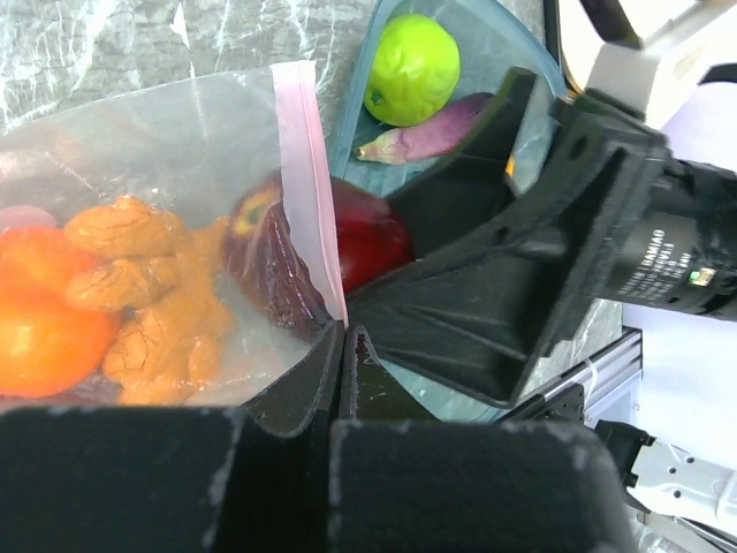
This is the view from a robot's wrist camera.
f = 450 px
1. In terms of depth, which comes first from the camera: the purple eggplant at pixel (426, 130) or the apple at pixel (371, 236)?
apple
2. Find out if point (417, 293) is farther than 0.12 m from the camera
yes
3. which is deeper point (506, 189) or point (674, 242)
point (506, 189)
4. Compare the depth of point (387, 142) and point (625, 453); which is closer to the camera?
point (387, 142)
